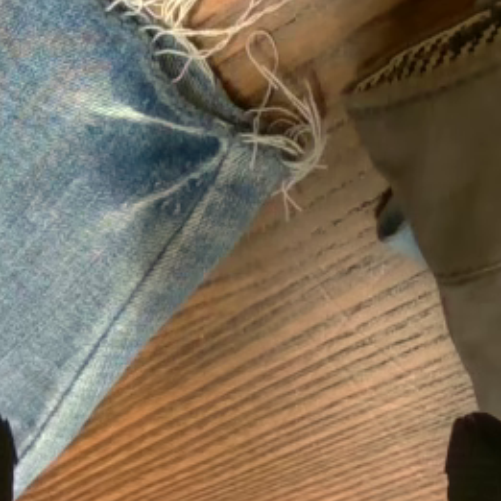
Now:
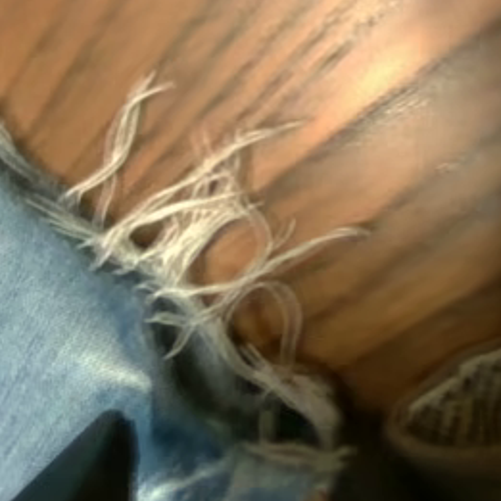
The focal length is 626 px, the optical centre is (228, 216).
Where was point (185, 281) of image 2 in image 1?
[182, 25]
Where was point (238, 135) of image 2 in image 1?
out of view
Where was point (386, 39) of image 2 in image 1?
out of view
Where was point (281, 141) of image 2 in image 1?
out of view
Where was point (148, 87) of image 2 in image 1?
out of view
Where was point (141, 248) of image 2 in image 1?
out of view
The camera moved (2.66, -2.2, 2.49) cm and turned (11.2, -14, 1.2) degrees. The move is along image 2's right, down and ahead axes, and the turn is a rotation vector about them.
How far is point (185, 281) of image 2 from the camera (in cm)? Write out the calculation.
Same point in image 1: (182, 25)
Lens distortion: small
With the camera's turn undone = (182, 25) rotated by (-11.2, 14, -1.2) degrees = (333, 151)
Disparity in x = 333 - 185 = 148 px
Pixels from centre = 333 - 228 = 105 px
Depth = (focal length × move right - pixels from centre × move ahead) / disparity = (626 × 2.66 - 105 × 2.49) / 148 = (1665.16 - 261.45) / 148 = 1403.71 / 148 = 9.5 cm
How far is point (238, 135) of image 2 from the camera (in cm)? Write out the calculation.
Same point in image 1: out of view, so can't triangulate
Depth ≈ 8.8 cm
